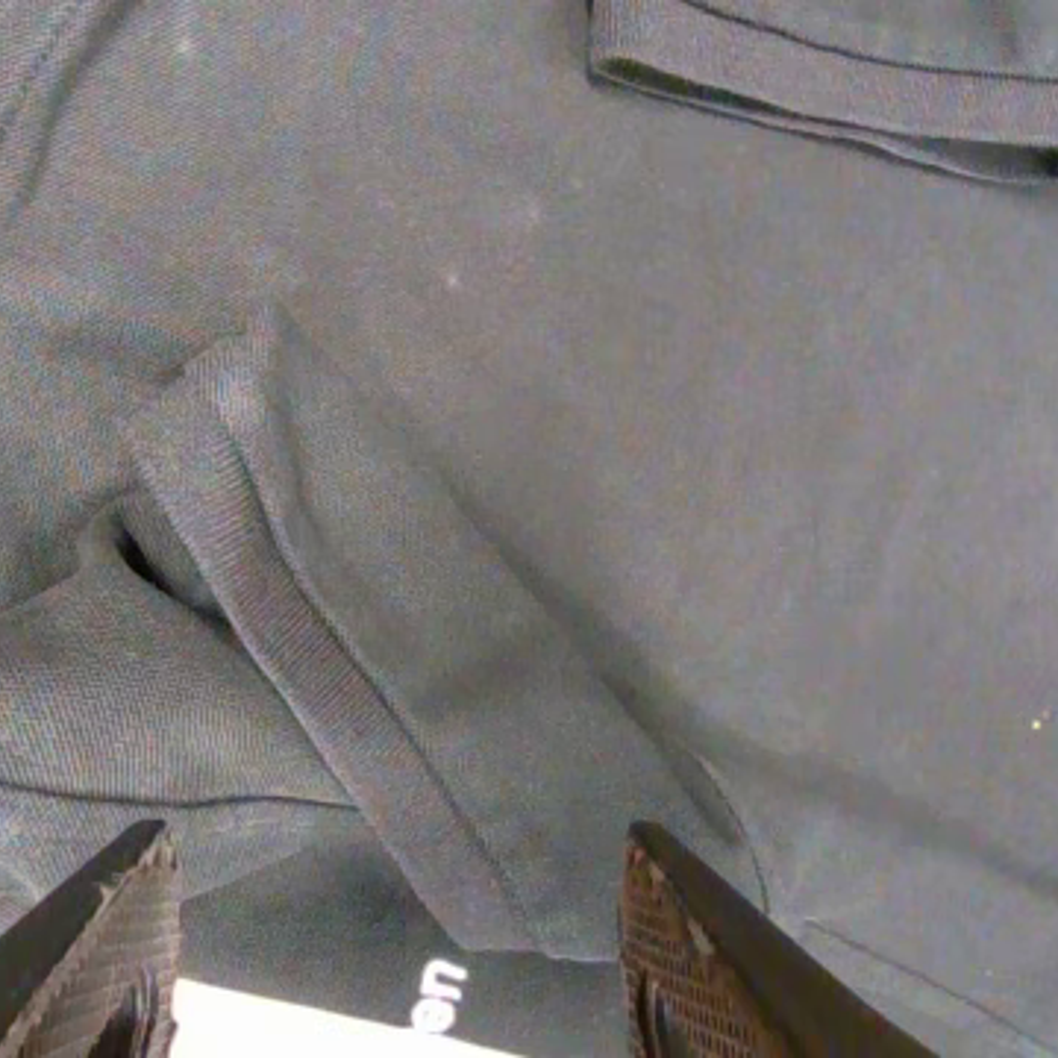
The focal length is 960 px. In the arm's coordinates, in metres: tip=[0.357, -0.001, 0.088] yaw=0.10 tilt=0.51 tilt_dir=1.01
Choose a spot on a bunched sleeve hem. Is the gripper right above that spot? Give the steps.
Bunched sleeve hem: pixel (321, 630)
Going straight down, the gripper lands at: (260, 698)
Offset right in the image ≈ 0.014 m
Offset up in the image ≈ 0.010 m
Image right, in the arm's axes = (cos(yaw), sin(yaw)) = (cos(0.10), sin(0.10)) = (0.995, 0.100)
Image up, in the arm's axes = (-sin(yaw), cos(yaw)) = (-0.100, 0.995)
Move = offset right × image right + offset up × image up = 0.014 × (0.995, 0.100) + 0.010 × (-0.100, 0.995) = (0.013, 0.011) m
New position = tip + move = (0.357, -0.001) + (0.013, 0.011) = (0.370, 0.010) m
Distance to move = √(0.013² + 0.011²) = 0.017 m
Lined up (within 0.02 m)? 0.017 < 0.02, so yes
